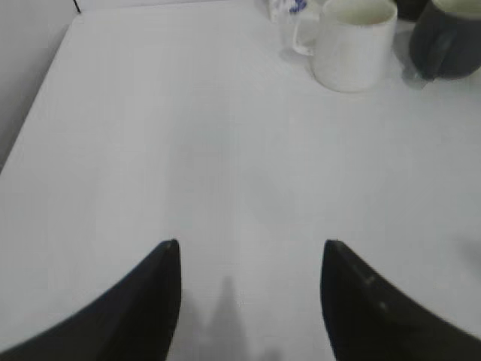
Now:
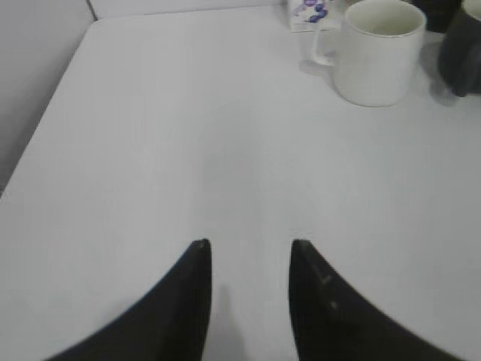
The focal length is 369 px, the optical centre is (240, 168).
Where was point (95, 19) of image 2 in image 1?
[79, 11]
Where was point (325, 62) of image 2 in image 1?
[305, 51]
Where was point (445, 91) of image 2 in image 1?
[415, 75]
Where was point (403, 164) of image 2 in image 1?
[378, 145]
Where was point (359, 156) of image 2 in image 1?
[338, 138]
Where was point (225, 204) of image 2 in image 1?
[216, 186]
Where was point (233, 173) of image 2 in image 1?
[222, 158]
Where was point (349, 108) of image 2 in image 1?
[329, 95]
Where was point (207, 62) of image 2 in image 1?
[192, 53]
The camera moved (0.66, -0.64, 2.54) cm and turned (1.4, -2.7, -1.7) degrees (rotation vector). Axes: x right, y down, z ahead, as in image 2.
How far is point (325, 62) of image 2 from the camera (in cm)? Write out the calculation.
Match in image 1: (305, 51)
Lens distortion: small
Without the rotation = (305, 51) rotated by (-1.4, 2.7, 1.7) degrees = (326, 62)
Parallax in x = 326 − 325 = 1 px, too small to triangulate
Depth by eye ≈ 47.2 cm
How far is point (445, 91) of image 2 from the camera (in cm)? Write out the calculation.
Match in image 1: (415, 75)
Lens distortion: small
Without the rotation = (415, 75) rotated by (-1.4, 2.7, 1.7) degrees = (438, 88)
Parallax in x = 438 − 445 = -7 px, too small to triangulate
Depth by eye ≈ 43.3 cm
